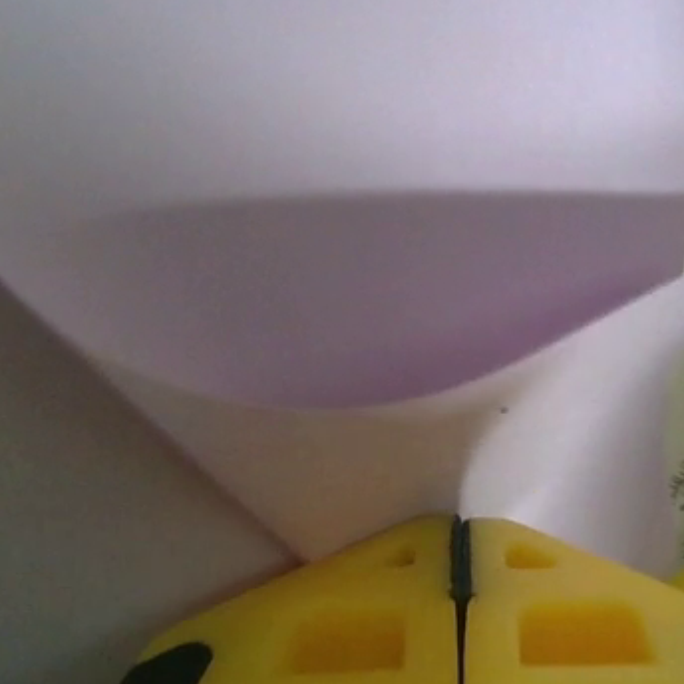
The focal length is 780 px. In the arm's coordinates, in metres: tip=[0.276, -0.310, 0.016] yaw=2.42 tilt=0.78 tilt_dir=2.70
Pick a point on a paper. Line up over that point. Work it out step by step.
Paper: at (307, 100)
Where the gripper would land: (443, 545)
Error right in the image ≈ -0.017 m
Error up in the image ≈ 0.054 m
Image right, in the arm's axes = (cos(yaw), sin(yaw)) = (cos(2.42), sin(2.42)) = (-0.751, 0.661)
Image up, in the arm's axes = (-sin(yaw), cos(yaw)) = (-0.661, -0.751)
Move = error right · image right + error up · image up = -0.017 · (-0.751, 0.661) + 0.054 · (-0.661, -0.751) = (-0.023, -0.052) m
Goal = tip + move = (0.276, -0.310) + (-0.023, -0.052) = (0.253, -0.362) m
Distance to move = √((-0.023)² + (-0.052)²) = 0.057 m
Already lined up (within 0.02 m)? 0.057 ≥ 0.02, so no
